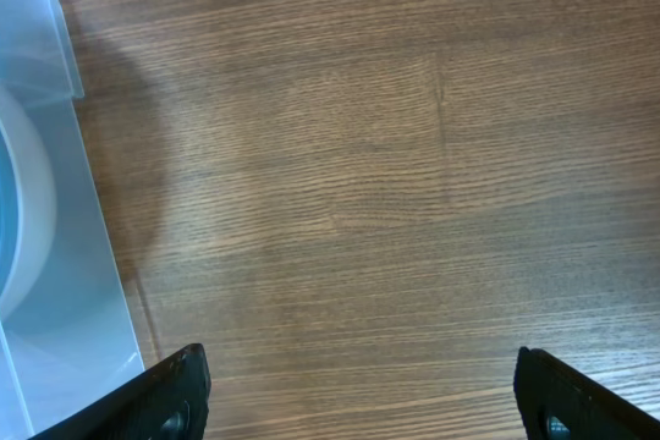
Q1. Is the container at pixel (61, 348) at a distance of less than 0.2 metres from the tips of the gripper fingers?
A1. Nope.

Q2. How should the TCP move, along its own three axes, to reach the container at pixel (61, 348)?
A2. 0.211 metres to the left, 0.119 metres down, 0.132 metres forward.

